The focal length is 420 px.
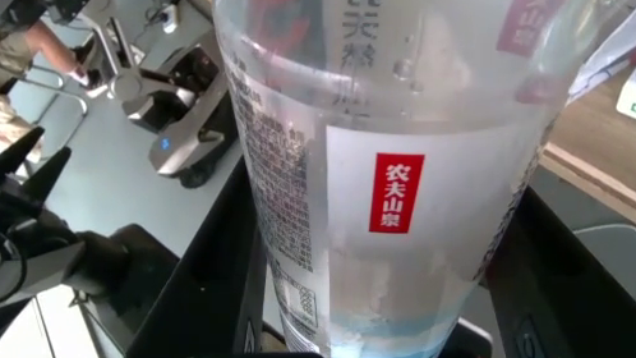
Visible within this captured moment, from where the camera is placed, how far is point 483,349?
0.92 metres

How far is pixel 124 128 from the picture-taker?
2.25 m

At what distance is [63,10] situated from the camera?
104.6 cm

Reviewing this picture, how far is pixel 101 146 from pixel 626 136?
2411mm

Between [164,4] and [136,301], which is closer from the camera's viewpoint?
[136,301]

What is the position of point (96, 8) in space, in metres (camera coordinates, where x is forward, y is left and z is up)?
(1.271, 0.672, 0.519)

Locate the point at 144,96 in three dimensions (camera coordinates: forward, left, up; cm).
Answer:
(163.0, 67.0, 32.1)

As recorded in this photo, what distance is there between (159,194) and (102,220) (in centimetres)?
41.1

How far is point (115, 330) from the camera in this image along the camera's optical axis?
0.60 m

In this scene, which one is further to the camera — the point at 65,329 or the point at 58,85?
the point at 58,85

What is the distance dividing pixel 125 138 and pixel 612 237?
2.15 meters

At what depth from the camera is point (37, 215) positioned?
51.1cm

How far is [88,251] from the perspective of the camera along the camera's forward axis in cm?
58.7

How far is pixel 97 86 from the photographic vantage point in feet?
7.53

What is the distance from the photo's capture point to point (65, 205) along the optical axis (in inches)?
92.11

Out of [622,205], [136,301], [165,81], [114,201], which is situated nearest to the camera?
[622,205]

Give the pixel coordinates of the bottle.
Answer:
(402,201)

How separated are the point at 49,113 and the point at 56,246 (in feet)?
7.69
